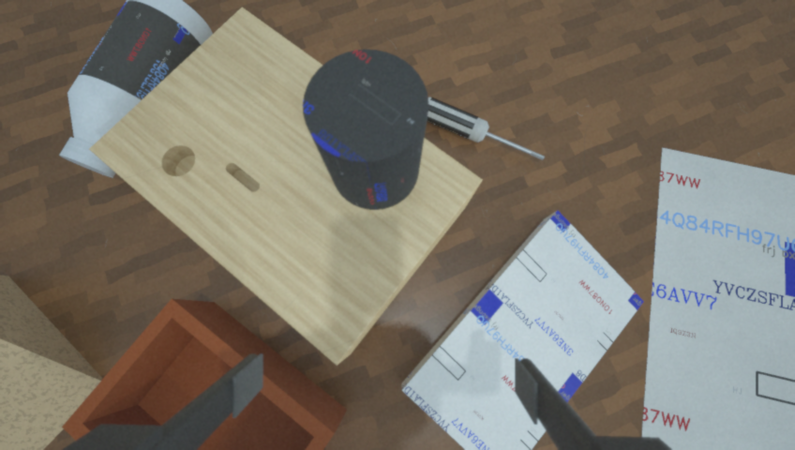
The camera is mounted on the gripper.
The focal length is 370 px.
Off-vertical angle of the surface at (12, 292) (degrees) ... 0
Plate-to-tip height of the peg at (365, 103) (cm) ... 6.7
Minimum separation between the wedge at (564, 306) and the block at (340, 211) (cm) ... 3.8
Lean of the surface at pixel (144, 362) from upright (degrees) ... 0
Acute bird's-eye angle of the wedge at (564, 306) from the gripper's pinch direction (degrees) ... 48
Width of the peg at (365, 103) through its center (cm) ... 5.1
